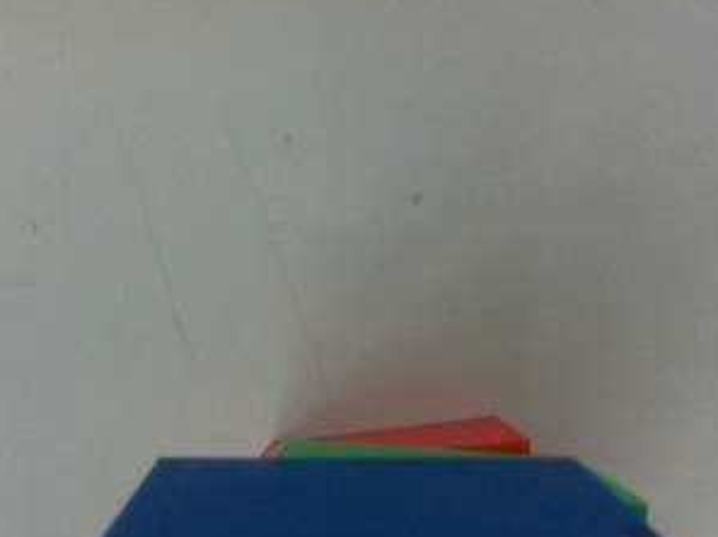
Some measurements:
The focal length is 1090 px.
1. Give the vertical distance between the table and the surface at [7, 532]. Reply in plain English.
Its height is 0 cm.
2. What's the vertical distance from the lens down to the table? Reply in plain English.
The camera is at 24 cm.
